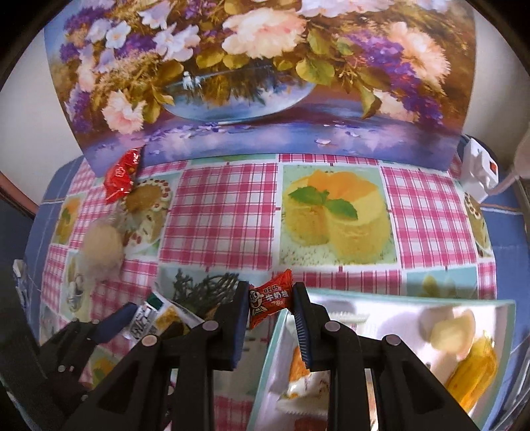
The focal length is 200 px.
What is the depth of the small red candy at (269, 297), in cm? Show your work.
Real size ≈ 1.9 cm
Endpoints: (262, 284), (277, 312)
Size in the image = √((277 - 262)² + (312 - 284)²) = 32 px
Depth = focal length × real size / size in the image = 200 × 1.9 / 32 = 11.9 cm
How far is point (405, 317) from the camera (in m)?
0.143
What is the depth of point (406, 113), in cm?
15.5
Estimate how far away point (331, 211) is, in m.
0.195
